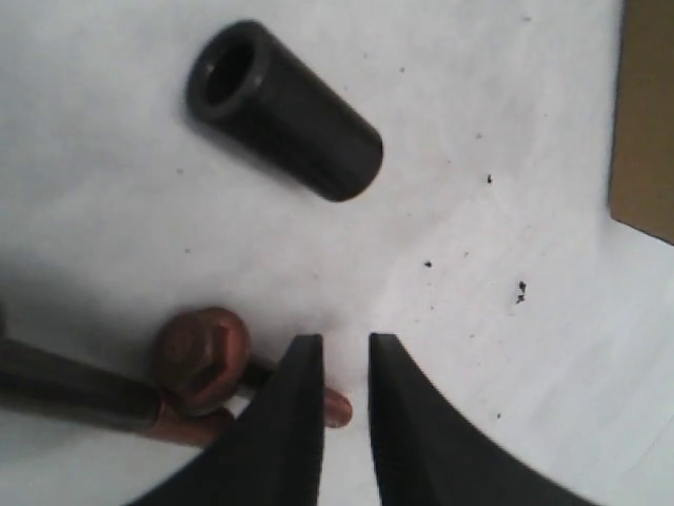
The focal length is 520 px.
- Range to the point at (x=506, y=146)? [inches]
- Around 6.0 inches.
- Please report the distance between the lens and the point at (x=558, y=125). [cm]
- Around 16.6 centimeters.
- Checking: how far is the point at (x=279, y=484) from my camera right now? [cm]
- Around 6.4 centimeters.
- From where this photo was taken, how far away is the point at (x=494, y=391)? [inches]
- Around 9.2 inches.
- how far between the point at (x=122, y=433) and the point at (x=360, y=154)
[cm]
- Around 7.7 centimeters.
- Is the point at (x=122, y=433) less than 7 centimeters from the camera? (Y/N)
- N.
